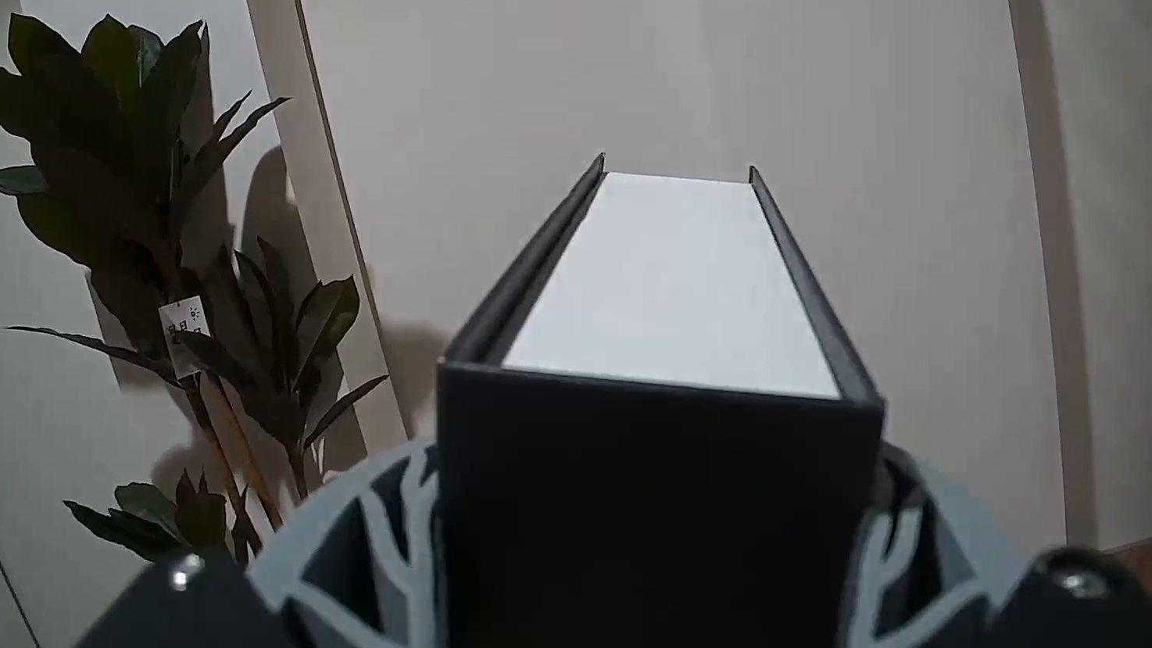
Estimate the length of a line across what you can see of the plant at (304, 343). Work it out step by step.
Real size ≈ 25.7 cm
Endpoints: (237, 392), (359, 303)
Apparent size = √((359 - 237)² + (392 - 303)²) = 151 px
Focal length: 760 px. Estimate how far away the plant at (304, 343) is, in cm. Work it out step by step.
Distance = focal length · real size / apparent size = 760 · 25.7 / 151 = 129.4 cm
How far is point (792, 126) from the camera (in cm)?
129.3
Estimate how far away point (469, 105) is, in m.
1.495
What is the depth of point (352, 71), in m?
1.495
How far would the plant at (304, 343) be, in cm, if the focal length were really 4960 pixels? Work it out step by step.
Distance = focal length · real size / apparent size = 4960 · 25.7 / 151 = 844.2 cm
